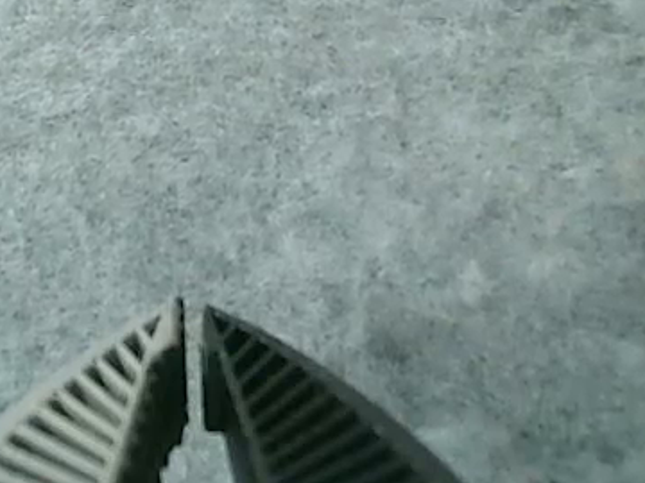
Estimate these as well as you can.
(1) How far does pixel x=611, y=158 lie from the point of view of this shot, in metres? Answer in JSON.
Solution: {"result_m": 0.197}
(2) How far does pixel x=181, y=466 lie from the point of view of this shot, in metres? Answer in JSON.
Solution: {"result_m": 0.176}
(3) How far does pixel x=264, y=437 lie from the point of view of this shot, in metres? Answer in JSON.
Solution: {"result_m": 0.099}
(4) How far does pixel x=552, y=292 lie from the point of view of this shot, in metres? Answer in JSON.
Solution: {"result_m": 0.184}
(5) How far does pixel x=644, y=210 lie from the point of view of this shot, in metres? Answer in JSON.
Solution: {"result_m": 0.190}
(6) How far does pixel x=604, y=192 lie from the point of view of this shot, in metres? Answer in JSON.
Solution: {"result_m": 0.194}
